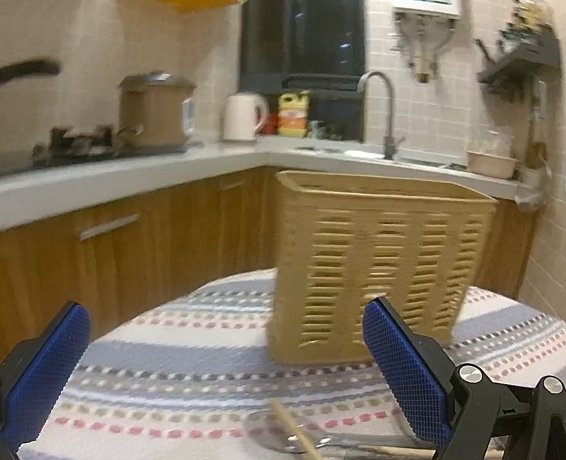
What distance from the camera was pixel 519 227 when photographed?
38.66 inches

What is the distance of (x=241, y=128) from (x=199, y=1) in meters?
0.645

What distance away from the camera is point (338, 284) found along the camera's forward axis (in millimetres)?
248

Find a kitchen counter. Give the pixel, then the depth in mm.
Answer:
(6, 197), 301 mm

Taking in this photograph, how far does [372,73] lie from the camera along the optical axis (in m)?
1.254

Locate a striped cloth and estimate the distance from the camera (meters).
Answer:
(172, 396), 0.215 meters

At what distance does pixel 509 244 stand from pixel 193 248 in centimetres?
104.3

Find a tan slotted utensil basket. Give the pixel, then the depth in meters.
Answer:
(377, 269), 0.246 meters

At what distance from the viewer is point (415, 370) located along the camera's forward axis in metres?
0.079

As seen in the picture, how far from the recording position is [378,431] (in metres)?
0.202

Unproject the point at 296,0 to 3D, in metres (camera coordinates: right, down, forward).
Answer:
(0.117, -1.221, 1.540)

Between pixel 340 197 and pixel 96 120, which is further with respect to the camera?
pixel 96 120

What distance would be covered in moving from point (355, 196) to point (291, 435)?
0.532 feet

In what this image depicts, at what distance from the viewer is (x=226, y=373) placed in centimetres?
24.7

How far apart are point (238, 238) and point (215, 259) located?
0.157 m

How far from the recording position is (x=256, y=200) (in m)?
1.175

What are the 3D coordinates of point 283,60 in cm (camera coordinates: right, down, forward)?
(2.6, -89.5, 165.3)

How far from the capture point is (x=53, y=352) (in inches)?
2.86

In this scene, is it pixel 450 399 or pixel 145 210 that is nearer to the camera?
pixel 450 399

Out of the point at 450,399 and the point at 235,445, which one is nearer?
the point at 450,399
